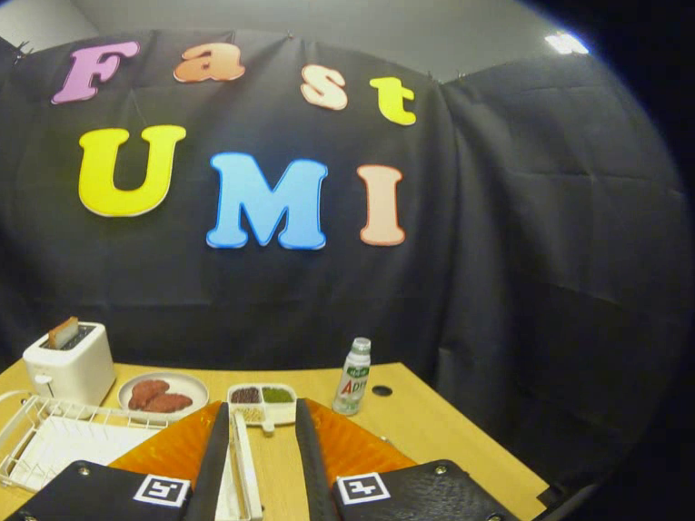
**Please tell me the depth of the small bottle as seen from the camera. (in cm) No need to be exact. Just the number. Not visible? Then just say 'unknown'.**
52

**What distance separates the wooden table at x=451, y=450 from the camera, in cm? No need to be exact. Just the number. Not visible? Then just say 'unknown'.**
44

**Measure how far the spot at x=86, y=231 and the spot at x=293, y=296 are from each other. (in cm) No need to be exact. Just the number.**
63

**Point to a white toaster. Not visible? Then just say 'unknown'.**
x=71, y=368

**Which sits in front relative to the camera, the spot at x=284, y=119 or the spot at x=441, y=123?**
spot at x=284, y=119

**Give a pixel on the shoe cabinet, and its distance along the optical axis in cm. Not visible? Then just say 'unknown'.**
unknown

